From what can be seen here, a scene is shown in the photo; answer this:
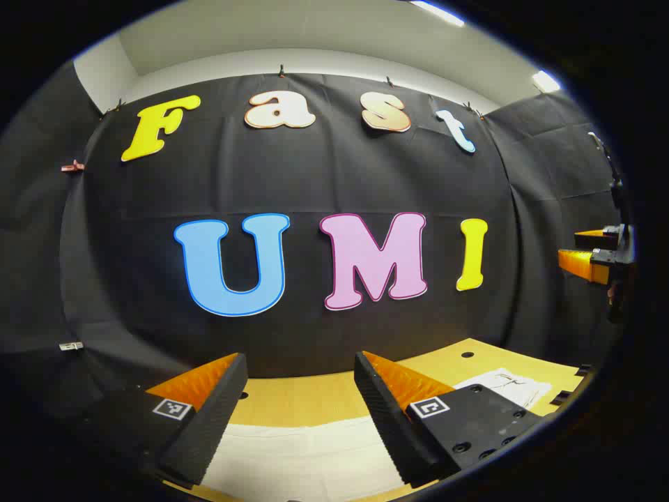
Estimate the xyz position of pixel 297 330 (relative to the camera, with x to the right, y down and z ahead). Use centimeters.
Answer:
(-11.1, 29.1, 66.6)

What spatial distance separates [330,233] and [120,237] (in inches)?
28.09

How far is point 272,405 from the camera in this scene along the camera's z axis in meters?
0.500

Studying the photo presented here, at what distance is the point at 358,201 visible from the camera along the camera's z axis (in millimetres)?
684

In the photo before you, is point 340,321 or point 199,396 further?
point 340,321

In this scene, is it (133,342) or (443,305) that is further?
(443,305)

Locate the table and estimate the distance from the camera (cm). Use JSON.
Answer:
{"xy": [300, 405], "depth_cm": 50.7}

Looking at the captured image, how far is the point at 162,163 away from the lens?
52.7 cm

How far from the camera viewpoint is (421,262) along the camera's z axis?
2.467 ft

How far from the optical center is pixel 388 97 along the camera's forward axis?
75.6cm

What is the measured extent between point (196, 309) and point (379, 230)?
63.7 cm

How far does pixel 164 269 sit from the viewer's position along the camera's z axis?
0.527 meters

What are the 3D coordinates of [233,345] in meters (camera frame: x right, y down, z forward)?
(-0.323, 0.358, 0.619)

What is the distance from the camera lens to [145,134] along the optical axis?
1.617 feet

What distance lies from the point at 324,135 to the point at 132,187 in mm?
706

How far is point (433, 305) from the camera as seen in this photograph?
78.0 cm

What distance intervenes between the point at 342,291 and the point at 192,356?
22.87 inches

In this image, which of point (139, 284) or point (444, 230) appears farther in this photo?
point (444, 230)
